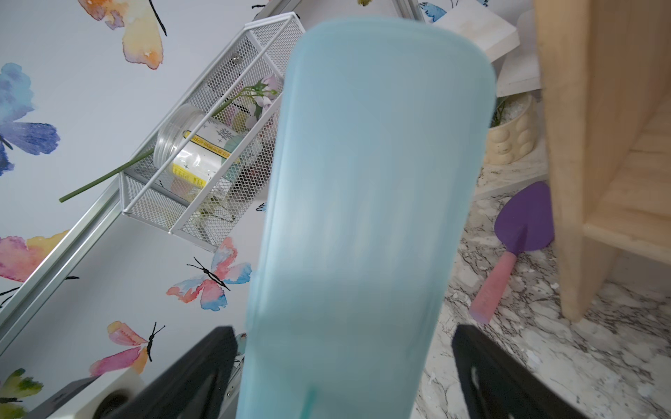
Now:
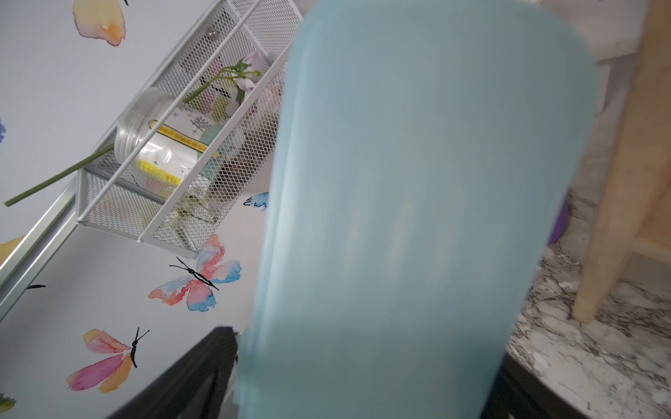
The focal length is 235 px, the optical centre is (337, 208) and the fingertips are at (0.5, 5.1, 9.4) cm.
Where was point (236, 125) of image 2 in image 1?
[255, 135]
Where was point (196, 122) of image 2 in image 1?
[221, 132]
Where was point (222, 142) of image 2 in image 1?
[243, 150]
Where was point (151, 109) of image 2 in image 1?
[185, 121]
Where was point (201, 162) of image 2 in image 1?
[225, 166]
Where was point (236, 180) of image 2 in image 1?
[253, 183]
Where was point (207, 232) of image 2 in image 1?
[225, 230]
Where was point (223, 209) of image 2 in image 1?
[241, 209]
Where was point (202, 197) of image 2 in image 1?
[223, 198]
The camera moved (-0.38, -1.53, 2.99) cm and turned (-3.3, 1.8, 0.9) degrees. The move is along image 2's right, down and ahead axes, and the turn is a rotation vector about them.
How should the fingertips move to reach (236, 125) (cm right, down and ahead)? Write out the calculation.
Same point in image 1: (255, 135)
Lens distortion: small
With the camera's turn undone = (255, 135) rotated by (3.3, -1.8, -0.9) degrees = (244, 120)
Disparity in x = 244 - 236 = 8 px, too small to triangulate
Estimated depth ~ 24.0 cm
Right of the camera ~ -10.3 cm
Down from the camera ~ -7.9 cm
Offset = (right, down, depth) - fingertips = (-10.3, -7.9, 24.0) - (0.5, 5.1, 9.4) = (-10.8, -13.0, 14.6) cm
Between the fingers? no
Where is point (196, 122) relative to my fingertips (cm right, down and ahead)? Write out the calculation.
Same point in image 1: (221, 132)
Lens distortion: small
With the camera's turn undone = (221, 132) rotated by (3.3, -1.8, -0.9) degrees = (208, 117)
Disparity in x = 208 - 196 = 12 px
Pixels from centre = 208 - 337 = -129 px
Depth = (focal length * move right - pixels from centre * move ahead) / disparity = (235 * (-0.38) - (-129) * 2.99) / 12 = (-89.3 - (-385.71)) / 12 = 296.41 / 12 = 24.7 cm
Right of the camera ~ -14.8 cm
Down from the camera ~ -8.5 cm
Offset = (right, down, depth) - fingertips = (-14.8, -8.5, 24.7) - (0.5, 5.1, 9.4) = (-15.3, -13.6, 15.3) cm
Between the fingers? no
